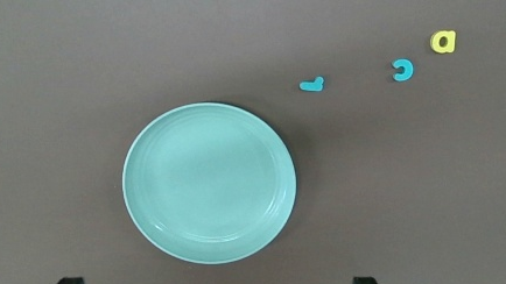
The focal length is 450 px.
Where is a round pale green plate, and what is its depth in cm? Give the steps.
Location: (210, 178)
Edge pixels: (149, 123), (268, 242)
Apparent size = sqrt((268 - 149)^2 + (242 - 123)^2) = 168 px
Real size ≈ 19.6 cm
Distance from the camera = focal length * real size / apparent size = 450 * 19.6 / 168 = 52.5 cm
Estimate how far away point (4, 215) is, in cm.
55.3
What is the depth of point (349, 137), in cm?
53.0
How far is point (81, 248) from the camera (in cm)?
56.4
